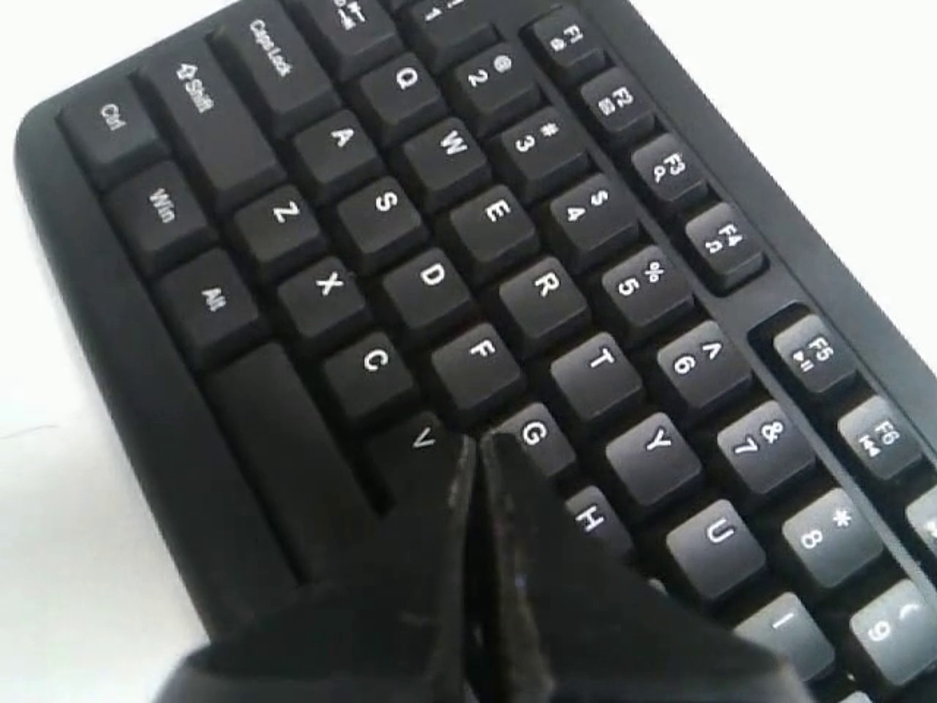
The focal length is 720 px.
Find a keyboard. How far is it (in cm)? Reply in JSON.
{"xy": [349, 233], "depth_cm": 15.1}
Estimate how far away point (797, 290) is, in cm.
14.9
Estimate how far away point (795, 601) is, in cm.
13.1
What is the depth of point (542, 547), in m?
0.080
